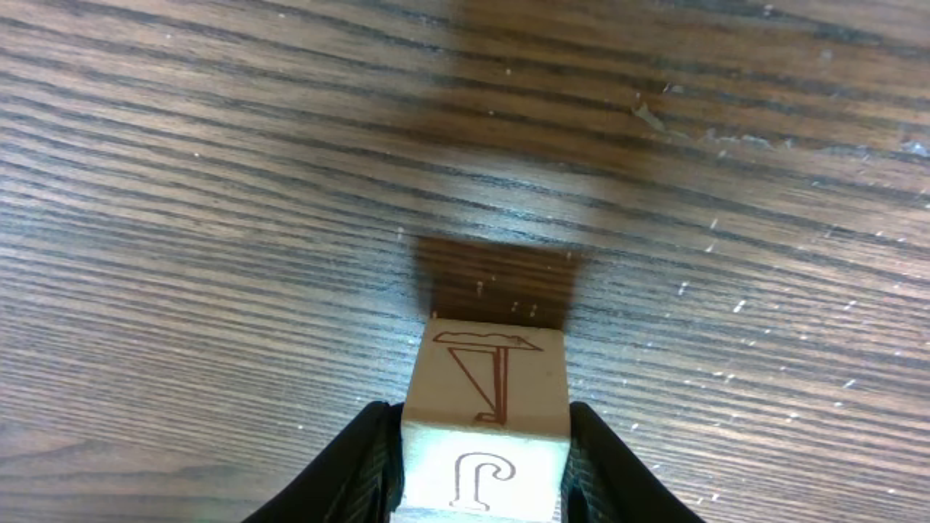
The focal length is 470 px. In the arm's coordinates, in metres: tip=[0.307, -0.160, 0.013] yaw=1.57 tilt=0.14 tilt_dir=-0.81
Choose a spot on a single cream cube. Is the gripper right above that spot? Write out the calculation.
Single cream cube: pixel (487, 381)
Where the gripper would land: (461, 429)
Offset right in the image ~ 0.004 m
Offset up in the image ~ 0.012 m
Image right, in the arm's axes = (cos(yaw), sin(yaw)) = (cos(1.57), sin(1.57)) = (0.001, 1.000)
Image up, in the arm's axes = (-sin(yaw), cos(yaw)) = (-1.000, 0.001)
Move = offset right * image right + offset up * image up = 0.004 * (0.001, 1.000) + 0.012 * (-1.000, 0.001) = (-0.012, 0.004) m
Goal = tip + move = (0.307, -0.160) + (-0.012, 0.004) = (0.295, -0.156) m
Length of the move = sqrt((-0.012)**2 + 0.004**2) = 0.013 m
Lined up (within 0.02 m)? 0.013 < 0.02, so yes
